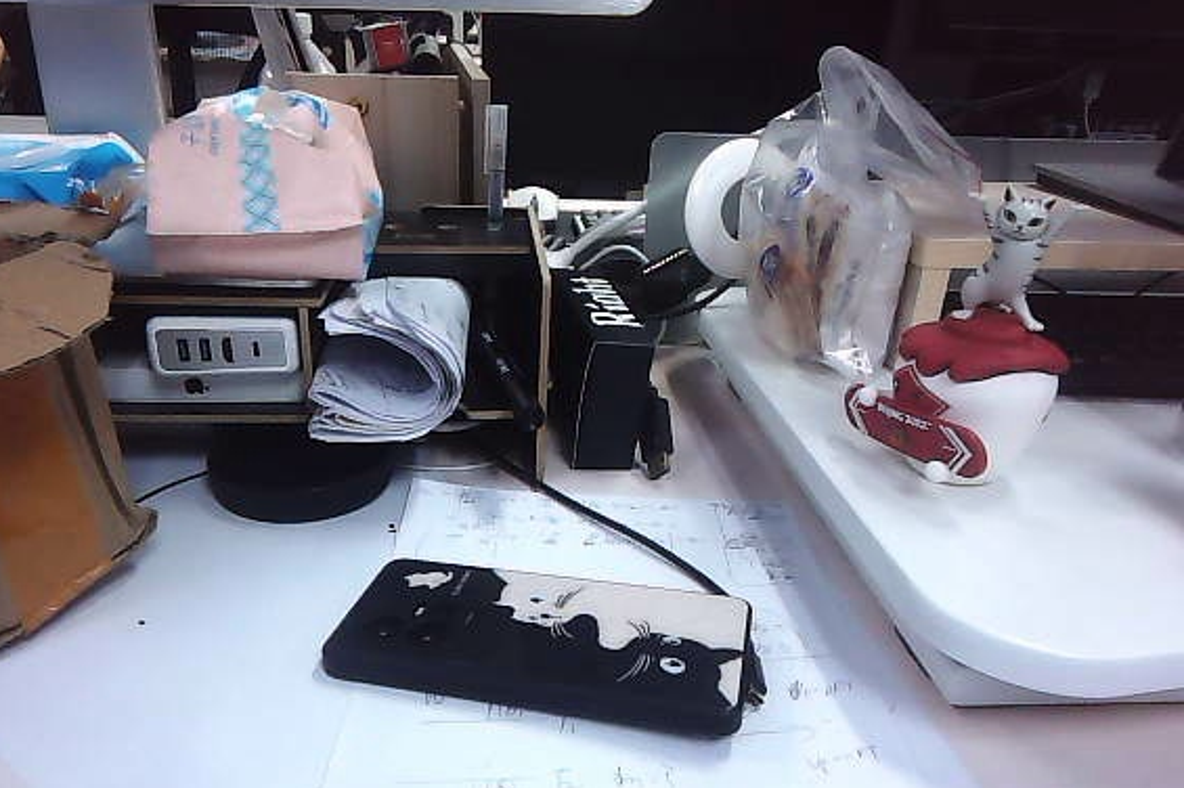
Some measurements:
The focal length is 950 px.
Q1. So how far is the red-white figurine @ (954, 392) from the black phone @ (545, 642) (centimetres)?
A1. 19.3 cm

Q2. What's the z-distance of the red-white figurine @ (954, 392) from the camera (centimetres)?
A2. 38.6 cm

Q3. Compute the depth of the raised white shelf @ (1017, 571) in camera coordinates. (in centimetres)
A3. 36.7 cm

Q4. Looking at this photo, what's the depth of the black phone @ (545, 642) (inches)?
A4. 15.2 in

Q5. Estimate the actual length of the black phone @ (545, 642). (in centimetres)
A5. 17.2 cm

